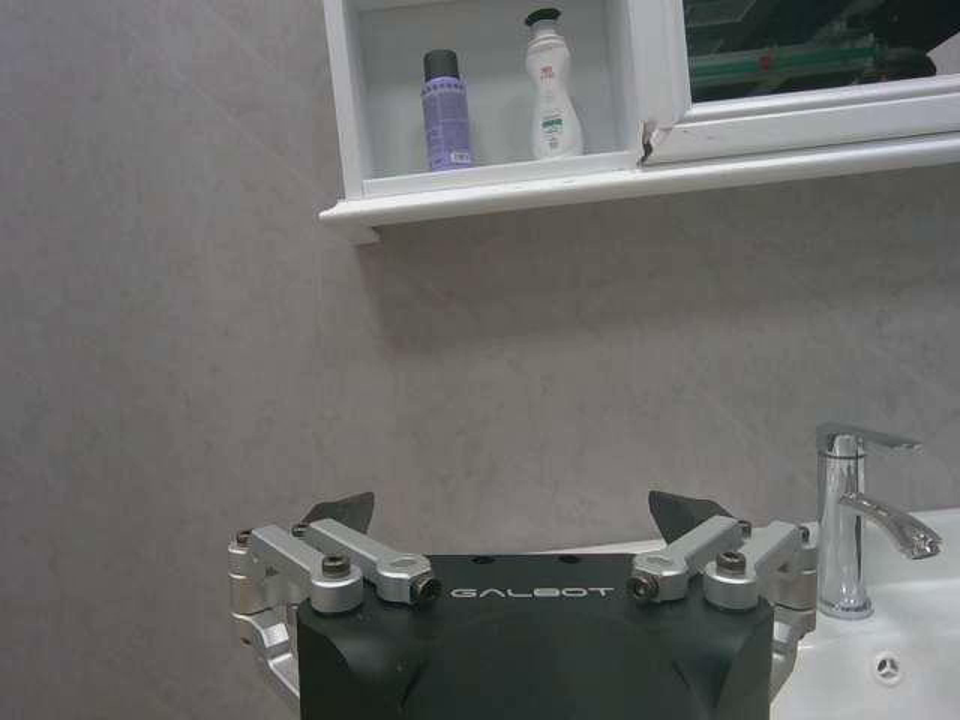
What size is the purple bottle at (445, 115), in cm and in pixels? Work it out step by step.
True span ≈ 11.7 cm
Edge pixels: (439, 49), (451, 169)
Apparent span = √((451 − 439)² + (169 − 49)²) = 121 px
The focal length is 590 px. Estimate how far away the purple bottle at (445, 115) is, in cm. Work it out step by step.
Depth = focal length × true span ÷ apparent span = 590 × 11.7 ÷ 121 = 57.0 cm
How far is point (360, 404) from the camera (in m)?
0.67
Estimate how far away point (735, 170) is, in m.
0.52
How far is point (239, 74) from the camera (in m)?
0.65
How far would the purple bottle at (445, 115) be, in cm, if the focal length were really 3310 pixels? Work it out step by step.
Depth = focal length × true span ÷ apparent span = 3310 × 11.7 ÷ 121 = 320.1 cm
